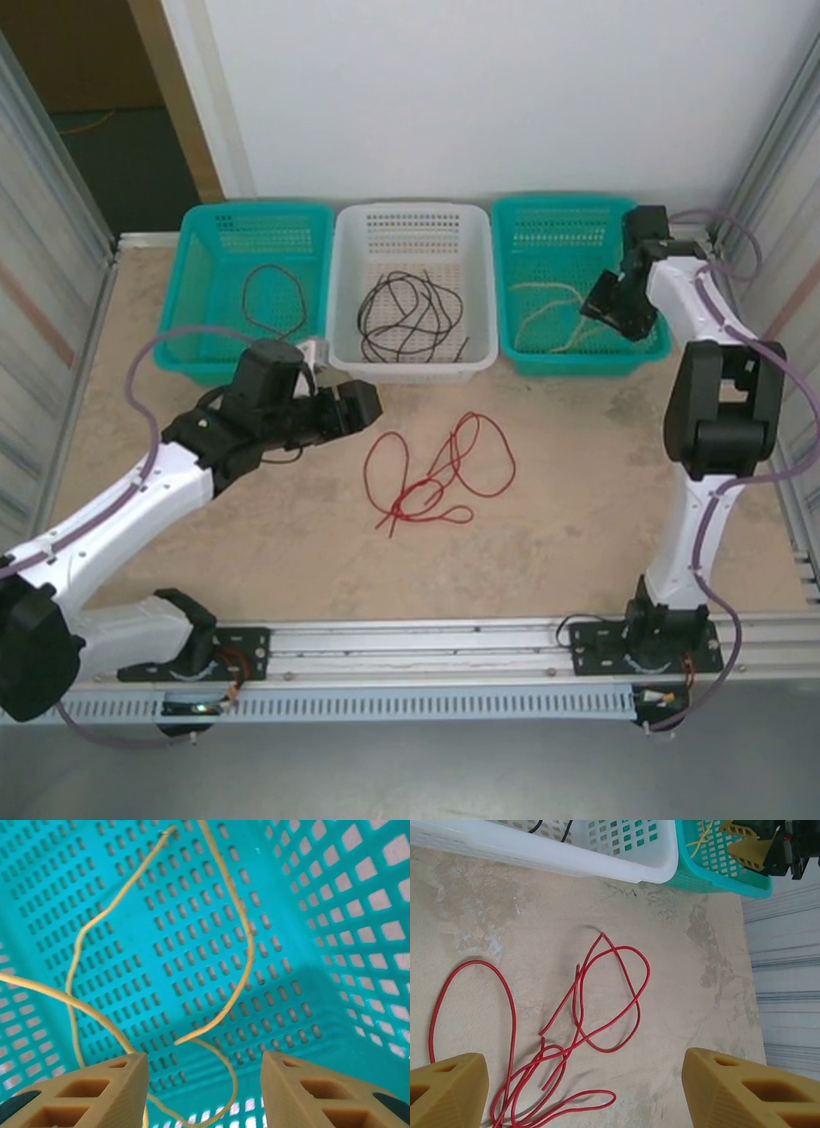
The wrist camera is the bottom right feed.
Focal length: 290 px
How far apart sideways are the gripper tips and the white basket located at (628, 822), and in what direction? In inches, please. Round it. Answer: 2 in to the right
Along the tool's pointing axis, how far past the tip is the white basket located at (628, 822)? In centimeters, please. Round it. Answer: 26 cm
